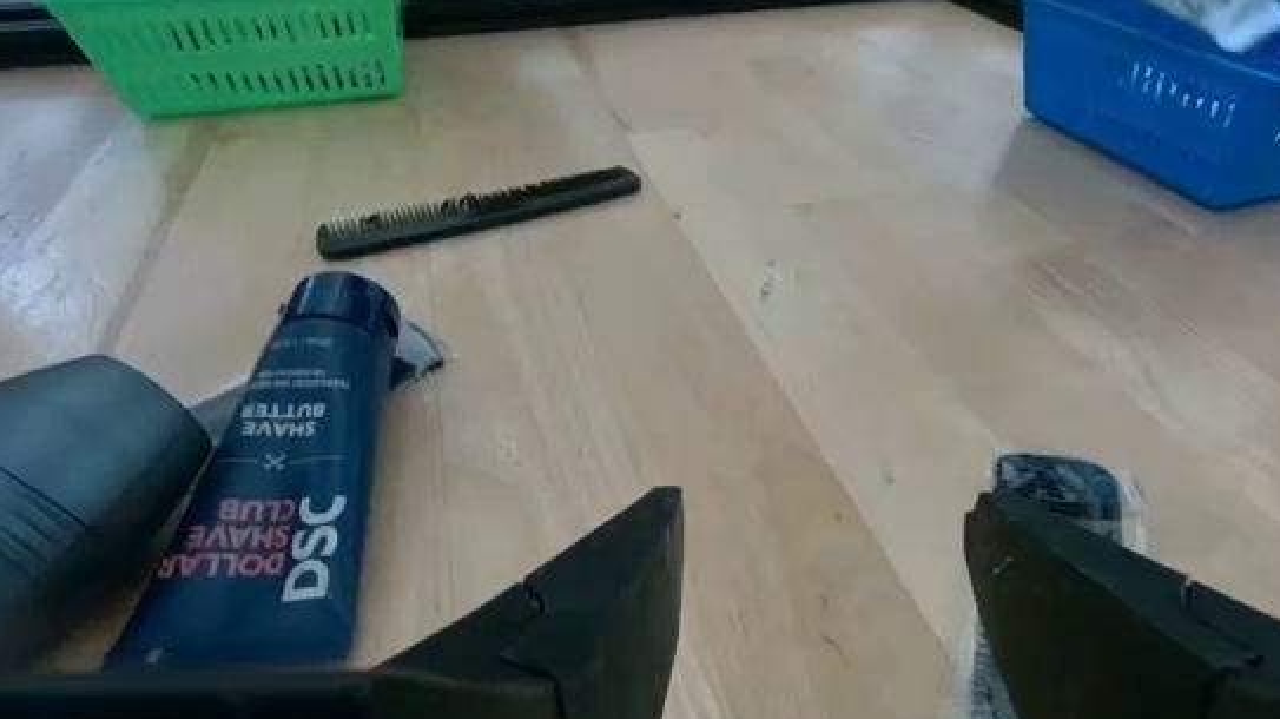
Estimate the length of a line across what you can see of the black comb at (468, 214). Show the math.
Physical span ~ 12.5 cm
Edges: (316, 244), (640, 181)
Span in the image = sqrt((640 - 316)**2 + (244 - 181)**2) = 330 px
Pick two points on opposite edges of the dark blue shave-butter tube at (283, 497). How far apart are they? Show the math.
Physical span ~ 4.0 cm
Edges: (210, 460), (363, 538)
Span in the image = sqrt((363 - 210)**2 + (538 - 460)**2) = 172 px
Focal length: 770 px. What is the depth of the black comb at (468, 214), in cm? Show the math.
Depth = focal length * physical span / span in the image = 770 * 12.5 / 330 = 29.2 cm
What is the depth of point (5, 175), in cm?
32.7
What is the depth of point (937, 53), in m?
0.482
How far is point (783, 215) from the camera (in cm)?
30.7
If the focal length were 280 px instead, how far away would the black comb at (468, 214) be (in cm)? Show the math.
Depth = focal length * physical span / span in the image = 280 * 12.5 / 330 = 10.6 cm
